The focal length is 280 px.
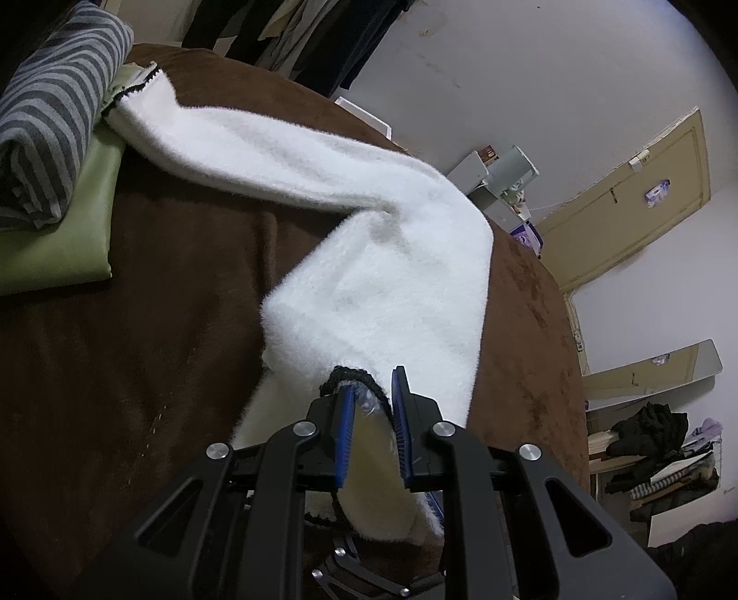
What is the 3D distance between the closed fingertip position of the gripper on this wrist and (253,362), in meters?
0.122

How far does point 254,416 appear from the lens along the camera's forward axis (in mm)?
187

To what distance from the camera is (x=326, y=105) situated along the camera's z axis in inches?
17.05

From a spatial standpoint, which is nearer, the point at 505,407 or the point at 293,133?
the point at 293,133

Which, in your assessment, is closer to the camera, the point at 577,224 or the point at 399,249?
the point at 399,249

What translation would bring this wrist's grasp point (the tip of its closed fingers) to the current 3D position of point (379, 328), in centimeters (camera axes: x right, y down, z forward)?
(1.0, -1.2, 14.8)

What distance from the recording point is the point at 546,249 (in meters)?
1.844

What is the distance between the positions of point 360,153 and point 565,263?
2.292 metres

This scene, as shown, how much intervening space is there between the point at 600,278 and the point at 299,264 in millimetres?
2798

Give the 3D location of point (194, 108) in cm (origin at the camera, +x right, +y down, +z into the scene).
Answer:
(-21.8, -24.6, 23.4)

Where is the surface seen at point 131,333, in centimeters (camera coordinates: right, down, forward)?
(-18.2, 2.1, 15.7)

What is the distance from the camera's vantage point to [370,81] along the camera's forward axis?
1022mm

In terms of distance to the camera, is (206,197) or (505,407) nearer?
(206,197)

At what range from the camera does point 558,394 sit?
1.779 ft

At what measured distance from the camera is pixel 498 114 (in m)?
1.081

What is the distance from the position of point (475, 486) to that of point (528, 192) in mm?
1873

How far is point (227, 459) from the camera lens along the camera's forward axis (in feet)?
0.198

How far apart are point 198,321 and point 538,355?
2.042ft

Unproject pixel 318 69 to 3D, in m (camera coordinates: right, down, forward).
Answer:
(-0.163, -0.750, 0.646)

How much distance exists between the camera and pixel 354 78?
98.7cm

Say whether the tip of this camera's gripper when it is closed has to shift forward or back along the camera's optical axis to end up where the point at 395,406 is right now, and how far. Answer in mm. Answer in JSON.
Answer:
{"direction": "back", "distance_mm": 36}

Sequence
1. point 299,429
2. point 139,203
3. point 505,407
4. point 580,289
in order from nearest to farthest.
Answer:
point 299,429, point 139,203, point 505,407, point 580,289

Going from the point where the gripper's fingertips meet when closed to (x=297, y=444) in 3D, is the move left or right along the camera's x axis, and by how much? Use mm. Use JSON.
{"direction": "left", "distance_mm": 20}

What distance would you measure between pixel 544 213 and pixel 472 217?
1534 mm

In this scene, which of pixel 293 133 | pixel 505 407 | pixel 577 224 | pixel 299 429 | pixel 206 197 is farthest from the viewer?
pixel 577 224

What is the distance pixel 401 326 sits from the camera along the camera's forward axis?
0.996ft

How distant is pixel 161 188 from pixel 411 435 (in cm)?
30.0
